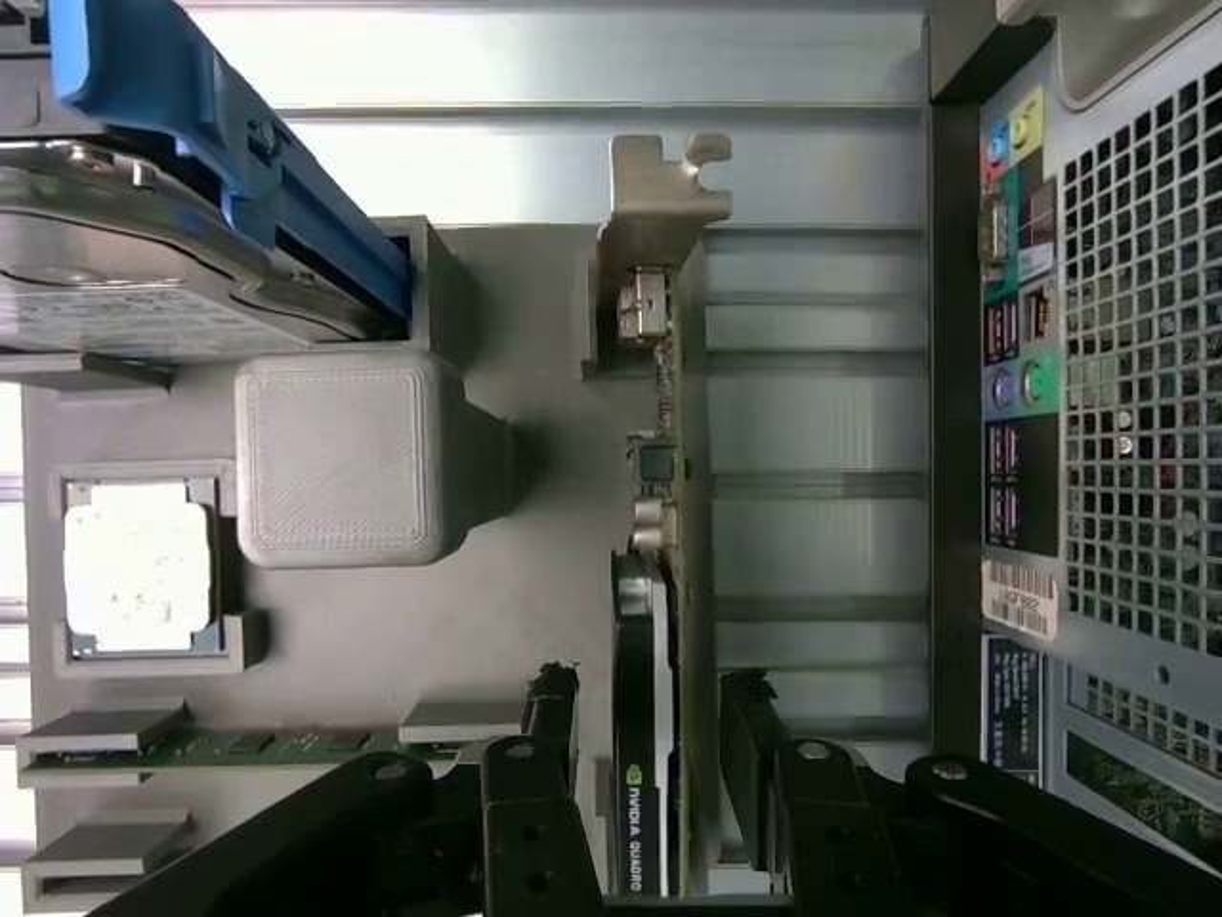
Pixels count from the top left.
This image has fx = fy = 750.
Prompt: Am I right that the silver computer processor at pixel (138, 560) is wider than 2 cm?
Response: Yes

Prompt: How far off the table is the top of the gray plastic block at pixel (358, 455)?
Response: ~14.4 cm

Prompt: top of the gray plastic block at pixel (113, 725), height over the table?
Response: ~2.6 cm

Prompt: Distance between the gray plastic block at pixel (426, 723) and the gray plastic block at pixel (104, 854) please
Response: ~10.4 cm

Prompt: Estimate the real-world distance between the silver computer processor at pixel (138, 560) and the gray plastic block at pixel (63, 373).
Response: ~5.9 cm

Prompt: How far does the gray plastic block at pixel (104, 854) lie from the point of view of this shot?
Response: ~22.1 cm

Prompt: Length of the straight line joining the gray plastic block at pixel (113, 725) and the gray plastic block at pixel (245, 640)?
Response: ~4.5 cm

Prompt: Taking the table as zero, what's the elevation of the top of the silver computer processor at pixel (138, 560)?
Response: ~1.6 cm

